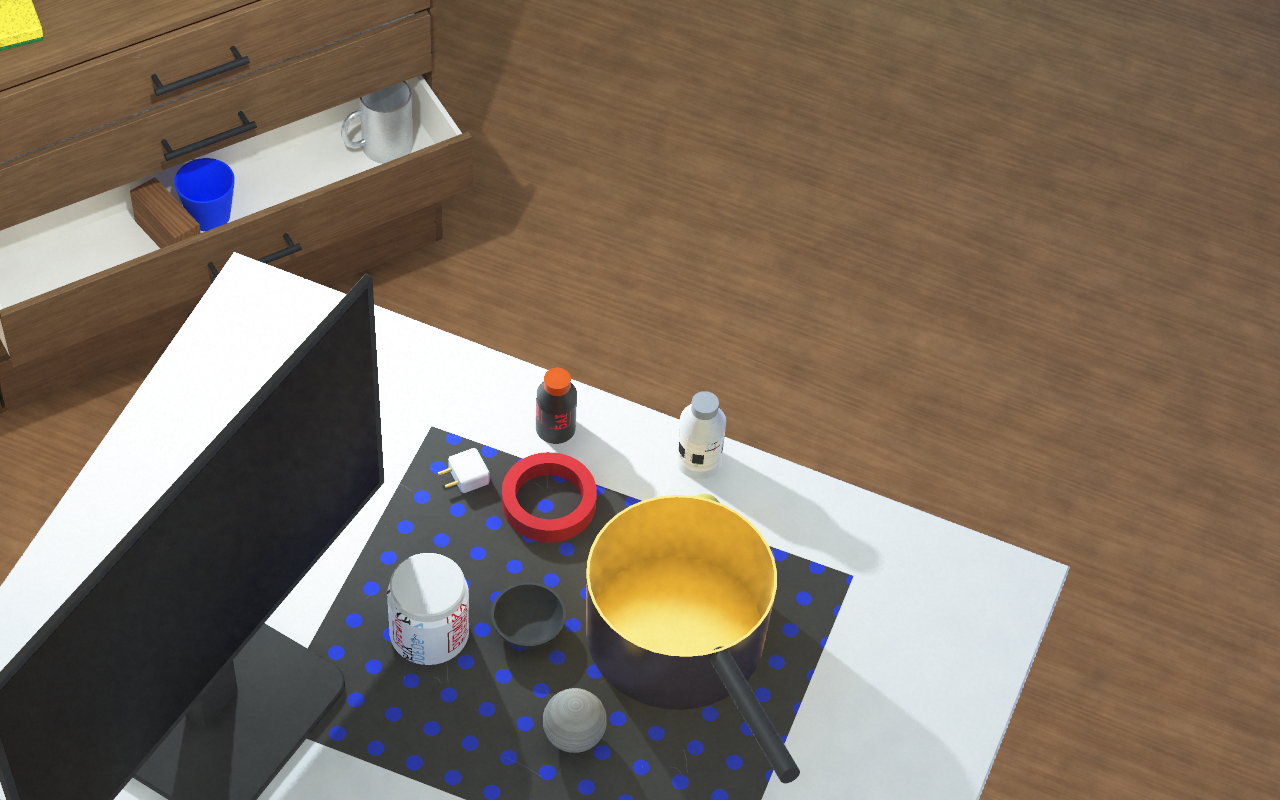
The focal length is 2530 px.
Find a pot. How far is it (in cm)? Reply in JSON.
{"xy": [684, 606], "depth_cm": 275.5}
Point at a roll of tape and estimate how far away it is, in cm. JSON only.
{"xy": [541, 525], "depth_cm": 278.5}
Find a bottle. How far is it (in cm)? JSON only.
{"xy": [701, 437], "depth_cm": 279.8}
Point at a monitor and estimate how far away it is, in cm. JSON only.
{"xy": [203, 597], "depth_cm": 244.5}
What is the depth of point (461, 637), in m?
2.686
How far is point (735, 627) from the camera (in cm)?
274.2
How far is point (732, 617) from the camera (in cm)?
275.0
